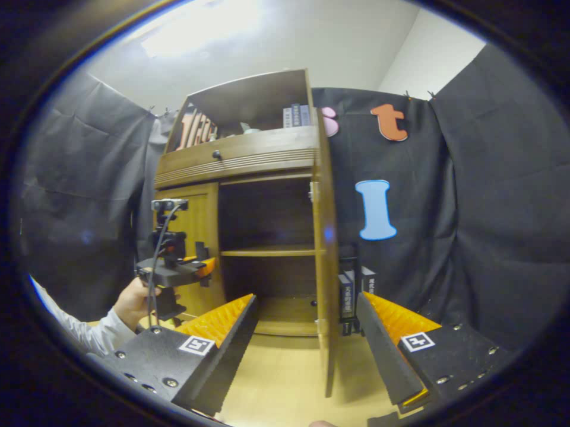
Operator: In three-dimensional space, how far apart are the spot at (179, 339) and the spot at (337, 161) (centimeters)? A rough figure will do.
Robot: It's about 89 centimeters.
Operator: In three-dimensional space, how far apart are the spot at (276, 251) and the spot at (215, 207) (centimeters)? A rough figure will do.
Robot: It's about 22 centimeters.
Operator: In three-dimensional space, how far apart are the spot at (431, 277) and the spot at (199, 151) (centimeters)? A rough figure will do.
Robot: It's about 115 centimeters.
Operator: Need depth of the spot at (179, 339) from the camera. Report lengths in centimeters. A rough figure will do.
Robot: It's roughly 6 centimeters from the lens.
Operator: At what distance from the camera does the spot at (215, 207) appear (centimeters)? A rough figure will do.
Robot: 51 centimeters.
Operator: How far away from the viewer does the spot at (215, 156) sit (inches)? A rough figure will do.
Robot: About 19 inches from the camera.
